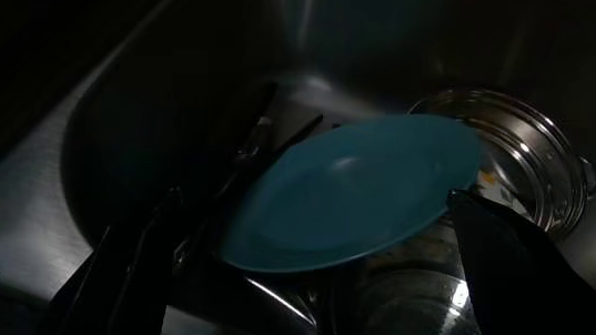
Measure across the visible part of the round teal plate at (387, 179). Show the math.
True size: about 20.5 cm
Edges: (226, 233), (479, 149)
Apparent size = sqrt((479 - 226)^2 + (233 - 149)^2) = 267 px
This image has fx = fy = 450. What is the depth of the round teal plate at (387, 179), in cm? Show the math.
Depth = focal length * true size / apparent size = 450 * 20.5 / 267 = 34.6 cm
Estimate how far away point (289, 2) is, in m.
0.42
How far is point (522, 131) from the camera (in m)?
0.44
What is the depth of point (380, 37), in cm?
44.6
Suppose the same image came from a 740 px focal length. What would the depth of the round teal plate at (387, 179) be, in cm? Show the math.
Depth = focal length * true size / apparent size = 740 * 20.5 / 267 = 56.8 cm
